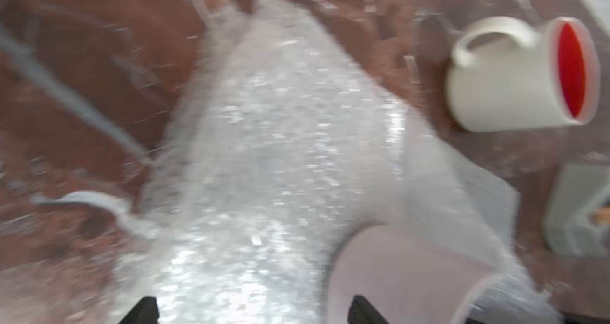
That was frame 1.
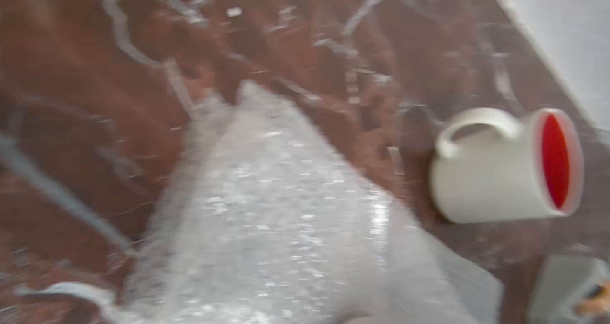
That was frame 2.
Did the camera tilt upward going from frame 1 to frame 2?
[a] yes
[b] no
a
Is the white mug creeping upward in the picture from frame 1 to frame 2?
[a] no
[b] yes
a
